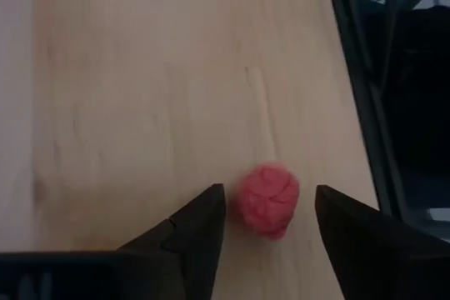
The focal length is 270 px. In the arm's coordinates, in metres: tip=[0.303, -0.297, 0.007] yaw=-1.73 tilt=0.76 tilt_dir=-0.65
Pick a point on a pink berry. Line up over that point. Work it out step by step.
Pink berry: pixel (268, 200)
Spot straight below the gripper: (270, 200)
Offset right in the picture ≈ -0.007 m
Offset up in the picture ≈ -0.001 m
Picture right, in the arm's axes = (cos(yaw), sin(yaw)) = (cos(-1.73), sin(-1.73)) = (-0.159, -0.987)
Picture up, in the arm's axes = (-sin(yaw), cos(yaw)) = (0.987, -0.159)
Move = offset right × picture right + offset up × picture up = -0.007 × (-0.159, -0.987) + (-0.001) × (0.987, -0.159) = (0.000, 0.007) m
Target = tip + move = (0.303, -0.297) + (0.000, 0.007) = (0.303, -0.290) m
Length of the move = √(0.000² + 0.007²) = 0.007 m
Lined up before the move (within 0.02 m)? 0.007 < 0.02, so yes
